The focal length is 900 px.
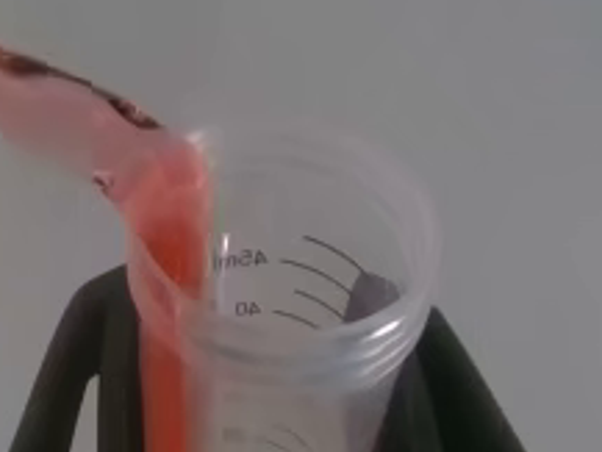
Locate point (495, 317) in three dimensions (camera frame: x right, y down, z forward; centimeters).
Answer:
(6.8, 3.4, 33.4)

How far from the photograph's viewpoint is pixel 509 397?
34.7 cm

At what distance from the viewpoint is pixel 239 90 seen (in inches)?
11.78

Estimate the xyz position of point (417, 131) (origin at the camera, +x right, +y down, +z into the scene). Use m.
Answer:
(0.036, -0.030, 0.308)

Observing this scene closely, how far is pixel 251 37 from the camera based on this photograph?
29.4cm

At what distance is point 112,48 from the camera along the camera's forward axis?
29.2 cm

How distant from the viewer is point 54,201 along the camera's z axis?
0.31 metres

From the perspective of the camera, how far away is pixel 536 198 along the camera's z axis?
319 millimetres

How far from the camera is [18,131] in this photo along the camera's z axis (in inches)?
11.67

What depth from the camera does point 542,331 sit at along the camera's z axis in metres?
0.34

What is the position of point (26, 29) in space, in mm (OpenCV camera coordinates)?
(-88, -63, 287)

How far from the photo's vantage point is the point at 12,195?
1.002 feet
